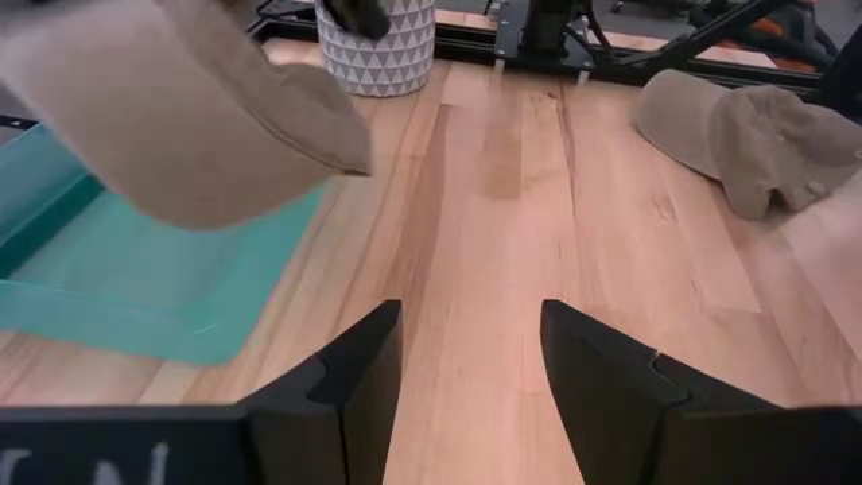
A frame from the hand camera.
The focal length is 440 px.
Q1. Compared with panning left, does panning the camera right carry less or more chance of the beige hat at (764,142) blocking the middle of the view?
A1. More.

Q2. Starting from the centre of the picture, which direction leads away from the beige hat, right or left?
A2. Left.

